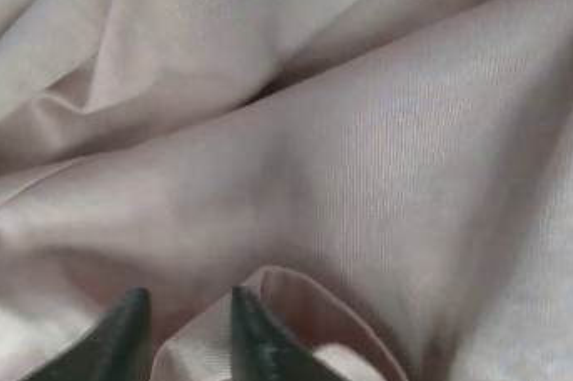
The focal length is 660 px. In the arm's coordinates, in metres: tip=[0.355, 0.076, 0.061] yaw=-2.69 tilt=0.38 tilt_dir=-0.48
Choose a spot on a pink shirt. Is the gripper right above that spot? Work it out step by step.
Pink shirt: at (339, 55)
Going straight down, the gripper lands at: (210, 244)
Gap right in the picture ≈ 0.025 m
Gap up in the picture ≈ 0.050 m
Picture right, in the arm's axes = (cos(yaw), sin(yaw)) = (cos(-2.69), sin(-2.69)) = (-0.900, -0.436)
Picture up, in the arm's axes = (-sin(yaw), cos(yaw)) = (0.436, -0.900)
Move = gap right × picture right + gap up × picture up = 0.025 × (-0.900, -0.436) + 0.050 × (0.436, -0.900) = (-0.001, -0.056) m
Target = tip + move = (0.355, 0.076) + (-0.001, -0.056) = (0.354, 0.020) m
Length of the move = √((-0.001)² + (-0.056)²) = 0.056 m
Lined up (within 0.02 m)? 0.056 ≥ 0.02, so no
